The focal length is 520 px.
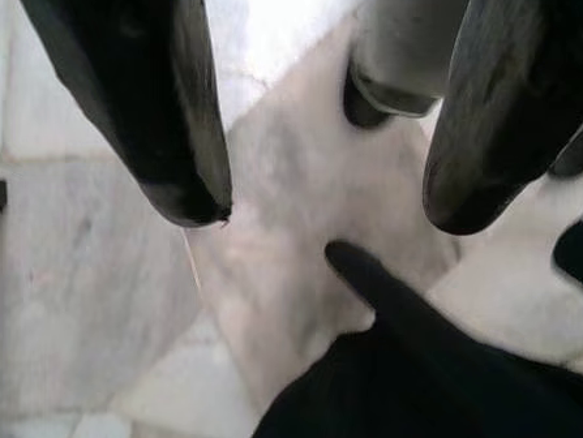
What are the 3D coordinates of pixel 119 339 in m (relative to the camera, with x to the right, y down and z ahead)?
(-0.213, 0.151, 0.648)

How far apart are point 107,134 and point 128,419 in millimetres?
671

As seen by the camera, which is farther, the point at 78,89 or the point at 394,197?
the point at 394,197

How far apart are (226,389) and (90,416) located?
0.176 metres

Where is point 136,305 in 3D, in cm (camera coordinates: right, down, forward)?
(-19.0, 10.8, 64.4)

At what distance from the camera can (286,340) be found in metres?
0.647

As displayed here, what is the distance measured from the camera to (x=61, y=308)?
2.116ft

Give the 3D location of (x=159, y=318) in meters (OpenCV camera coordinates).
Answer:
(-0.162, 0.124, 0.646)

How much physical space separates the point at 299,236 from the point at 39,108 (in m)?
0.335

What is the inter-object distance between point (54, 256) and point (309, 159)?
330 mm

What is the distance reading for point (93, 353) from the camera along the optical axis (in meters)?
0.649

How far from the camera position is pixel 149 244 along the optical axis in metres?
0.638

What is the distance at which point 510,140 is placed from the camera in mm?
68

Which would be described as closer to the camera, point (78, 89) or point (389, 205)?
point (78, 89)

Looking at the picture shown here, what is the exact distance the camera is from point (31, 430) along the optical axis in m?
0.658

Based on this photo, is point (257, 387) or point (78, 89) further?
point (257, 387)

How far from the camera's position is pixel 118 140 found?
0.068 m

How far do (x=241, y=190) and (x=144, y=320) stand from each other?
201 mm

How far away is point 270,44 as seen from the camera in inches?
24.29

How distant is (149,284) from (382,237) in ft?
0.956

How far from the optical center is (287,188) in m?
0.631
